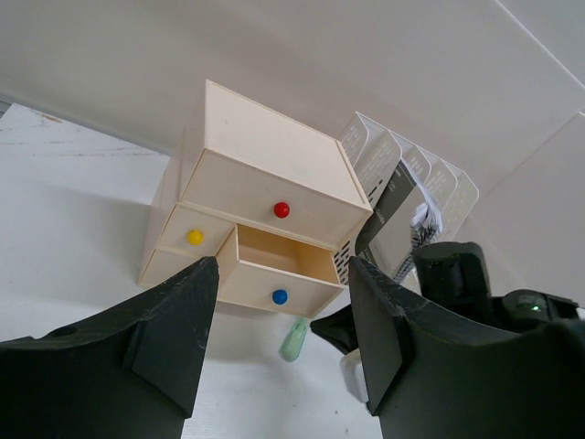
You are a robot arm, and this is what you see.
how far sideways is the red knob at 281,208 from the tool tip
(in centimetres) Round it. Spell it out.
Left one centimetre.
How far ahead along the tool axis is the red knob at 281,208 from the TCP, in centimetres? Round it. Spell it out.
Twenty centimetres.
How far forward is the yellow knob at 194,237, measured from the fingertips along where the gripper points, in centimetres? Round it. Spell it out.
Eighteen centimetres.
